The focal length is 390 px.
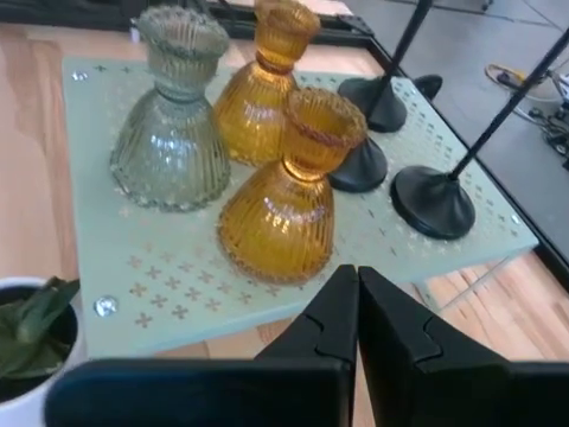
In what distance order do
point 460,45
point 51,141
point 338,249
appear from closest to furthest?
1. point 338,249
2. point 51,141
3. point 460,45

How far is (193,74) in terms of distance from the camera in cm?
18.5

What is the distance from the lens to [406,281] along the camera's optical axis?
234mm

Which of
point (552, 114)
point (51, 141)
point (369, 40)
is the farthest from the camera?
point (552, 114)

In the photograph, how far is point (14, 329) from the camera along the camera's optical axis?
0.719ft

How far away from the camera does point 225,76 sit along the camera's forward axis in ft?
1.02

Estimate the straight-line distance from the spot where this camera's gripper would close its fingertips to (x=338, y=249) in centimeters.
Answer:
12.8

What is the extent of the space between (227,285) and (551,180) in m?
2.87

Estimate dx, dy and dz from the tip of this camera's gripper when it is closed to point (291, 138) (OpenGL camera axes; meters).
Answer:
(-0.018, 0.052, -0.063)

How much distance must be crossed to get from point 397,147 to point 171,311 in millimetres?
223

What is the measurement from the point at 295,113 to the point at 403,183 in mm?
139

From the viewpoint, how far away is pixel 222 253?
0.21 metres

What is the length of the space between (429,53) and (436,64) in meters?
0.16

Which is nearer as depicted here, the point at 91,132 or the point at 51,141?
the point at 91,132

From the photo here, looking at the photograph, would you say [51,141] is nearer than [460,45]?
Yes

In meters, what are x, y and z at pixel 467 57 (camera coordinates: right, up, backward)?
(1.637, 1.396, -3.293)

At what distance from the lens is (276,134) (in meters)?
0.26

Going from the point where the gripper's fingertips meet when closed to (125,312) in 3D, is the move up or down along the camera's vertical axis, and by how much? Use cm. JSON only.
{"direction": "down", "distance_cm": 2.5}

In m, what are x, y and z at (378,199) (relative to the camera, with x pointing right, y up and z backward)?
(0.068, 0.010, -0.272)

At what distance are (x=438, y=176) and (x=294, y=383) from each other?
0.869 feet

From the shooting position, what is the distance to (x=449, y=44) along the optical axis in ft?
11.04

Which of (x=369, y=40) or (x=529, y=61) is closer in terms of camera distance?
(x=369, y=40)

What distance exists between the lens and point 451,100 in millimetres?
2718

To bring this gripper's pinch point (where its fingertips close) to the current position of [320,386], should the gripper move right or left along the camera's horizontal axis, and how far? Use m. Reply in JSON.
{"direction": "left", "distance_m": 0.018}

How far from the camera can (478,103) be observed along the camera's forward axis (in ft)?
9.20

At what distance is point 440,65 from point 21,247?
10.845ft

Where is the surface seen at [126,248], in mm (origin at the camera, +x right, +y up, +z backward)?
(-79, -18, -201)
